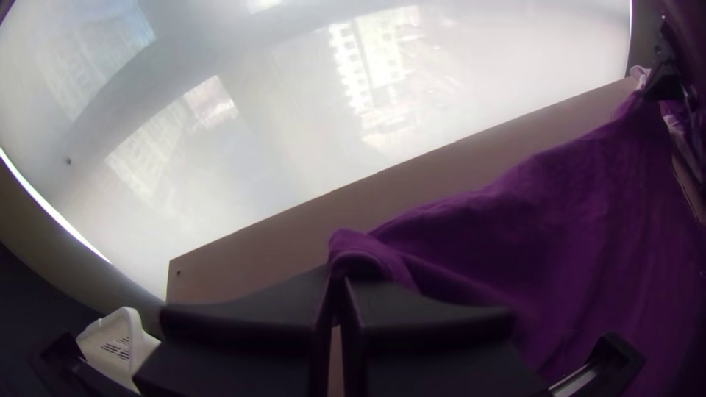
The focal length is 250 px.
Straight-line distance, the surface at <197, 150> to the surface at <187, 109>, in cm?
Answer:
7.4
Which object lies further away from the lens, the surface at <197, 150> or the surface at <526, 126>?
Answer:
surface at <197, 150>
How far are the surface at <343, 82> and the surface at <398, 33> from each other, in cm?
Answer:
11.4
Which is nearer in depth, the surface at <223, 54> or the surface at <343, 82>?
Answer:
surface at <223, 54>
